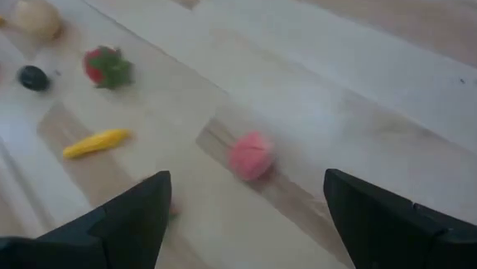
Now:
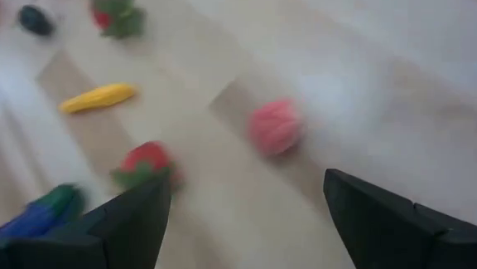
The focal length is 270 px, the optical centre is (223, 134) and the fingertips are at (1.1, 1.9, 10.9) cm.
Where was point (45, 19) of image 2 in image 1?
[43, 76]
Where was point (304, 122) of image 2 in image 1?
[275, 149]
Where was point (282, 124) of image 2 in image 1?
[257, 153]
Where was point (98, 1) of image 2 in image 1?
[90, 58]
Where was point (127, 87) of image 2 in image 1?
[123, 131]
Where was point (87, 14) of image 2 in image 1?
[81, 70]
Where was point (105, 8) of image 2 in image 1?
[97, 64]
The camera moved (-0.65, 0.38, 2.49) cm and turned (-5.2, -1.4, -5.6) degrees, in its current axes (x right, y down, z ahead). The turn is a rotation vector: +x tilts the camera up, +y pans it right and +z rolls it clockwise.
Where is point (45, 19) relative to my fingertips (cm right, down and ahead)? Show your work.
In image 1: (43, 76)
Lens distortion: small
With the camera's turn undone = (43, 76) rotated by (5.2, 1.4, 5.6) degrees = (55, 34)
Shift in y = 34 − 19 = 15 px
Pixels from centre = 34 − 134 = -100 px
Depth = (focal length × move down − pixels from centre × move ahead) / shift = (270 × 0.38 − (-100) × 2.49) / 15 = (102.6 − (-249)) / 15 = 351.6 / 15 = 23.4 cm
Right of the camera = (x − centre x) × depth / focal length = (45 − 223) × 23.4 / 270 = -15.4 cm
Down from the camera = (y − centre y) × depth / focal length = (19 − 134) × 23.4 / 270 = -10.0 cm
Offset = (right, down, depth) − fingertips = (-15.4, -10.0, 23.4) − (1.1, 1.9, 10.9) = (-16.5, -11.9, 12.5) cm
Would closing now pinch that exact spot? no
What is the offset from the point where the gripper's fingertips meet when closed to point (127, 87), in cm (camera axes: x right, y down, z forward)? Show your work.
In image 1: (123, 131)
Lens distortion: small
With the camera's turn undone = (123, 131) rotated by (5.2, 1.4, 5.6) degrees = (132, 97)
Shift in y = 97 − 87 = 10 px
Pixels from centre = 97 − 134 = -37 px
Depth = (focal length × move down − pixels from centre × move ahead) / shift = (270 × 0.38 − (-37) × 2.49) / 10 = (102.6 − (-92.13)) / 10 = 194.73 / 10 = 19.5 cm
Right of the camera = (x − centre x) × depth / focal length = (127 − 223) × 19.5 / 270 = -6.9 cm
Down from the camera = (y − centre y) × depth / focal length = (87 − 134) × 19.5 / 270 = -3.4 cm
Offset = (right, down, depth) − fingertips = (-6.9, -3.4, 19.5) − (1.1, 1.9, 10.9) = (-8.0, -5.3, 8.6) cm
Would closing now pinch that exact spot? no
